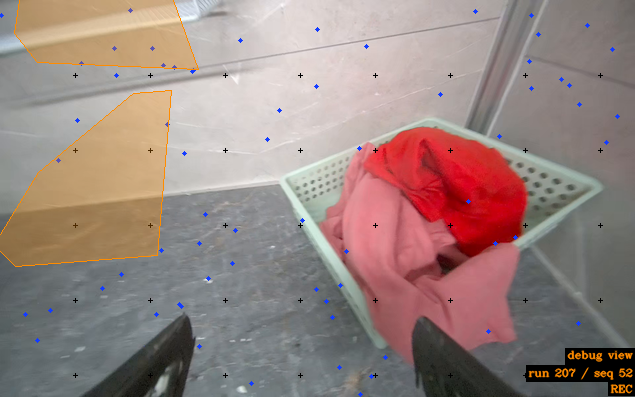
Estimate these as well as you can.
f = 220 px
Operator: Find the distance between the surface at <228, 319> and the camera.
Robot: approx. 0.297 m
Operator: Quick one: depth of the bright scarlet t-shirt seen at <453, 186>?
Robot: approx. 0.279 m
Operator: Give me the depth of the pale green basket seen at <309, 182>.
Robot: approx. 0.391 m
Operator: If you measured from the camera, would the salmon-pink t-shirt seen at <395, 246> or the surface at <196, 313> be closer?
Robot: the salmon-pink t-shirt seen at <395, 246>
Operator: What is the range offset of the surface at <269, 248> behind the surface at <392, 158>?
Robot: approx. 0.049 m
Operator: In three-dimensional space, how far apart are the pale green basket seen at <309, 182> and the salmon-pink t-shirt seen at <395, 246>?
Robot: approx. 0.190 m
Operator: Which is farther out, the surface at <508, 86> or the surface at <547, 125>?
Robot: the surface at <508, 86>
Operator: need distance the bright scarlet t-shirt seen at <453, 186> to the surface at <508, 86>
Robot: approx. 0.250 m
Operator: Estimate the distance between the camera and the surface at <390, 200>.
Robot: approx. 0.288 m
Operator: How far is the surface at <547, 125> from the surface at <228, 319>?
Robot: approx. 0.525 m
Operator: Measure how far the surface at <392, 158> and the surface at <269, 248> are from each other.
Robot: approx. 0.233 m
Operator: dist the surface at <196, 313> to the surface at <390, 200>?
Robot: approx. 0.299 m
